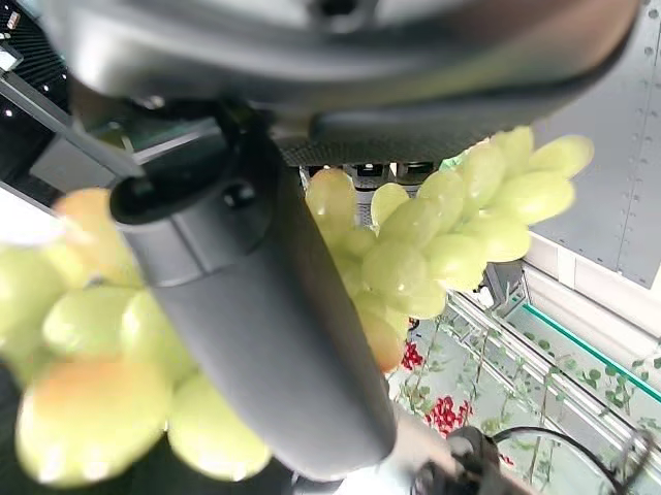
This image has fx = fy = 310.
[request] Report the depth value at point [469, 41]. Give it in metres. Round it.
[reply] That's 0.04 m.
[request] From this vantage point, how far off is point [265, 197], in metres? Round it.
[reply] It's about 0.05 m away.
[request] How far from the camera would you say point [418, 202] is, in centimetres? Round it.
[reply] The depth is 10 cm.
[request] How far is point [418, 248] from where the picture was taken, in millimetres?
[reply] Maybe 101 mm.
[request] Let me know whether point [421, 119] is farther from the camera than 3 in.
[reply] no
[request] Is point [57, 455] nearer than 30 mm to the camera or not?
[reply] no
